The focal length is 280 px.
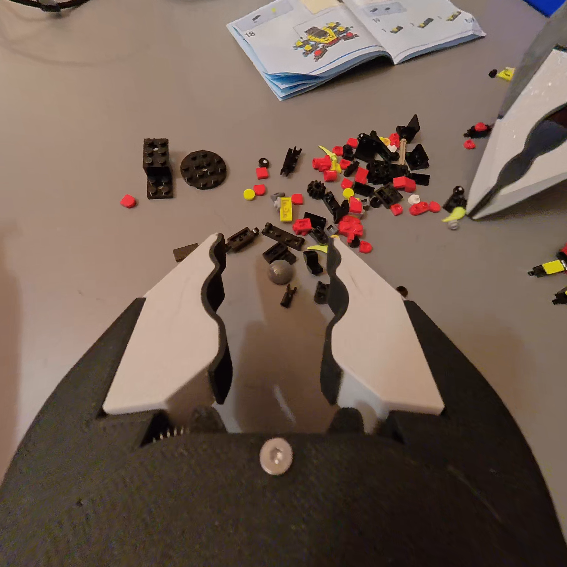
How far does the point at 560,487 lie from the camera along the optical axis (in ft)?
0.542

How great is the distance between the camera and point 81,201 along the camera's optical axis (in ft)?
0.579

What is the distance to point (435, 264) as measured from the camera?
198 mm

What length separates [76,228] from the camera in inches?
6.74

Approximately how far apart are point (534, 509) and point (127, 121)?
0.888ft

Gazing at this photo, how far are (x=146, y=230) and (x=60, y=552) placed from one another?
164mm

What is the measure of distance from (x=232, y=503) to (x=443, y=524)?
3.3cm

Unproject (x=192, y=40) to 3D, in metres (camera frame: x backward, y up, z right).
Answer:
(-0.232, 0.217, -0.081)

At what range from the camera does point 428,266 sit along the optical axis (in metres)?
0.197

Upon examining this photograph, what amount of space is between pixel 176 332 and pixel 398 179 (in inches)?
7.81

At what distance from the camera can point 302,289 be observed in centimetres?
18.0

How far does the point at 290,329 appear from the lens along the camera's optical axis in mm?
171

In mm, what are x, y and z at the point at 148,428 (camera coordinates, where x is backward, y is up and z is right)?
(-59, -30, -28)

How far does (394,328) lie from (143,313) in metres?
0.077

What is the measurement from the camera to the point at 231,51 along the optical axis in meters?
0.235

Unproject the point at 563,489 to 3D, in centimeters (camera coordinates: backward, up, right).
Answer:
(-16.5, -11.5, 15.7)

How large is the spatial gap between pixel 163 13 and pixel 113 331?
0.310 m

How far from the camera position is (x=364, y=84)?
245mm
